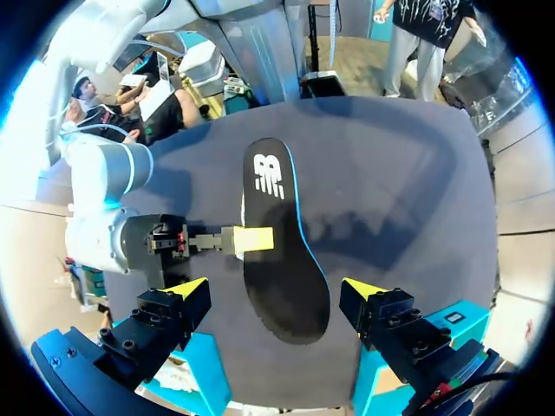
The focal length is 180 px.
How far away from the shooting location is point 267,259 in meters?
0.19

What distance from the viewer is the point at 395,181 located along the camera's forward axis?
377 millimetres

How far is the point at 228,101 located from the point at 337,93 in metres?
0.70

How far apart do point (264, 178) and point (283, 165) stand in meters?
0.03

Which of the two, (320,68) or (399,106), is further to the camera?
(320,68)

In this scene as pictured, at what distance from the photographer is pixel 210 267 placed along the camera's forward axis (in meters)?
0.44

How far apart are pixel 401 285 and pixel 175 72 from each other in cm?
289.2

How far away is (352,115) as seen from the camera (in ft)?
1.36

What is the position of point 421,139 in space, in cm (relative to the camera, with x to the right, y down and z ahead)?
(41.2, -20.7, 36.8)

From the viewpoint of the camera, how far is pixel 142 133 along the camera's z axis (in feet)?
2.73

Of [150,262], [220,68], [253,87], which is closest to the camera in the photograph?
[150,262]

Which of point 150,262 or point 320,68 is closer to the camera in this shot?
point 150,262

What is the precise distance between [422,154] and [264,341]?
0.66 metres

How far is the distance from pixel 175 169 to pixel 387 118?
0.65m

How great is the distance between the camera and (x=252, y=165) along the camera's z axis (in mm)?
208

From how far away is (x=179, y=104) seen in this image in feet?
2.84

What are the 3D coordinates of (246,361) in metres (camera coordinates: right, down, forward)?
(-0.084, 0.429, 0.390)

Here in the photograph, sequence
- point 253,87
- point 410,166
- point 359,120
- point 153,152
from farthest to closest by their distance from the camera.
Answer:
point 253,87 → point 153,152 → point 359,120 → point 410,166

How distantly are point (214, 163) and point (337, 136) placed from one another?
33.5 centimetres

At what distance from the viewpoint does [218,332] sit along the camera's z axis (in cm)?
41.6

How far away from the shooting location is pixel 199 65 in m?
1.02

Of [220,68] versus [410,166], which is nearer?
[410,166]

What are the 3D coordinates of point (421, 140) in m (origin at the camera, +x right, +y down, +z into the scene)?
(0.413, -0.202, 0.367)
